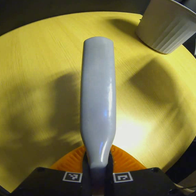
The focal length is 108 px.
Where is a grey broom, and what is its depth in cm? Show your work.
Pixel: (98, 97)
Edge pixels: (80, 126), (115, 126)
Size in pixels = 115 - 80 = 35 px
Physical size ~ 3.1 cm
Distance from the camera = focal length * physical size / size in pixels = 108 * 3.1 / 35 = 9.6 cm
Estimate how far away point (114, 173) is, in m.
0.064
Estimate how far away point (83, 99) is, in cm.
9.4
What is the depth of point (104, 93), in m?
0.093
